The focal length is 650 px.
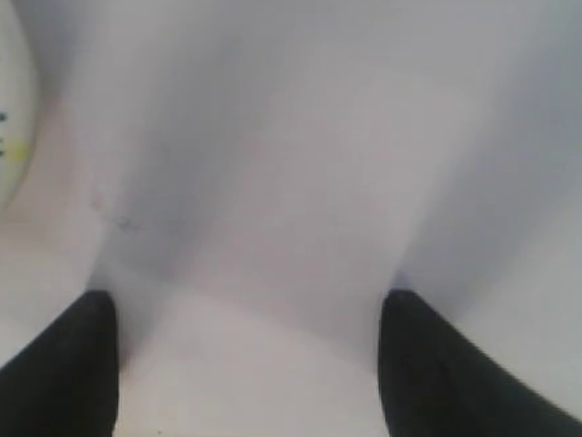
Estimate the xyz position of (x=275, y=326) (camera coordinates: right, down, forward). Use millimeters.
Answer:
(-3, 20, 126)

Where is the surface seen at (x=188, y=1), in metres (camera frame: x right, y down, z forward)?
(-0.017, -0.035, 0.102)

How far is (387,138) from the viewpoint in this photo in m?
0.11

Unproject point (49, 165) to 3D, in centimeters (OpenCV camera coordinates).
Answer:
(-4.2, -0.9, 11.1)

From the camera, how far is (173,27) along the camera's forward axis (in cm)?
10.4

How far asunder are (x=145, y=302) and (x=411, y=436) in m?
0.05

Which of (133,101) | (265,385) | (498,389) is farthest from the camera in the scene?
(265,385)

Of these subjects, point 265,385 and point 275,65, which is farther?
point 265,385

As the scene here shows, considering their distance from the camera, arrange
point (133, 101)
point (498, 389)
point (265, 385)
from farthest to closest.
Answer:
1. point (265, 385)
2. point (133, 101)
3. point (498, 389)

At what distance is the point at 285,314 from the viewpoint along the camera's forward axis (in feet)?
0.41

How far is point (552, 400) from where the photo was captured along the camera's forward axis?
0.13 meters

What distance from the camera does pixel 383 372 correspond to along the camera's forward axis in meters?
0.13

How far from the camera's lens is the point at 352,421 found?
13.4 cm

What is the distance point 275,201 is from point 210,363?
0.116 feet

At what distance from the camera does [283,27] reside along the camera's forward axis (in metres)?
0.10

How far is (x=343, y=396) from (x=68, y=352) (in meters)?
0.06

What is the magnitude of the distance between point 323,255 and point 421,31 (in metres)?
0.04

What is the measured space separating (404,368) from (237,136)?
1.86 inches

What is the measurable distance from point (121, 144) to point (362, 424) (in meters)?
0.07

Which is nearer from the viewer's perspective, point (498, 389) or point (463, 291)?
point (498, 389)

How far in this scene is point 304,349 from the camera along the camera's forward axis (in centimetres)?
12.8

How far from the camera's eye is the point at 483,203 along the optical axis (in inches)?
4.65
